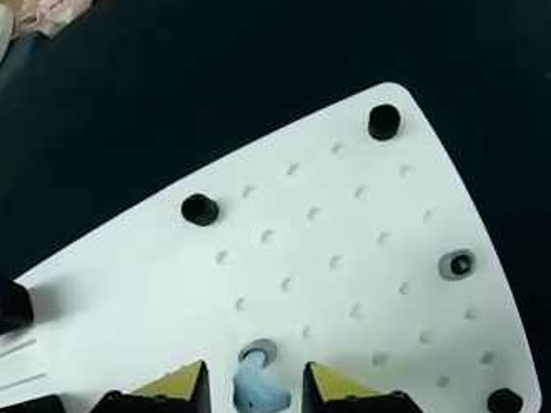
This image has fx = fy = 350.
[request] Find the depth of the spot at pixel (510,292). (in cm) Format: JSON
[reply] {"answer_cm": 11.3}
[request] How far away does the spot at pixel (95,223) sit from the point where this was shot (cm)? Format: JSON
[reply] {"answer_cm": 16.2}
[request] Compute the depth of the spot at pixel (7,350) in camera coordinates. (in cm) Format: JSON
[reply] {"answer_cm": 15.2}
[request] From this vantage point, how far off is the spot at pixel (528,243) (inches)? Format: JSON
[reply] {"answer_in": 4.7}
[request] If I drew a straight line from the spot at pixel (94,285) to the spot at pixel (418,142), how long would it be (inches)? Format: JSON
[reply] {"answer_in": 6.2}
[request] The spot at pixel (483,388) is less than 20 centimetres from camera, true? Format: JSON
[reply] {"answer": true}
